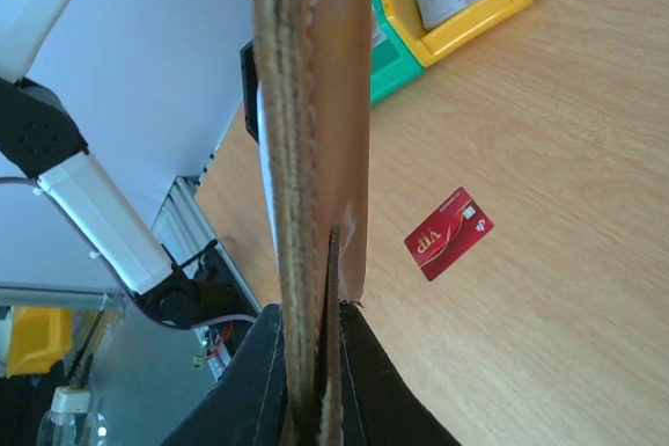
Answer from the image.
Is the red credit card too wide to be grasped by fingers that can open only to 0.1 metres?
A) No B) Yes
A)
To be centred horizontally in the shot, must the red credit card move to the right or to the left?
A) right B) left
B)
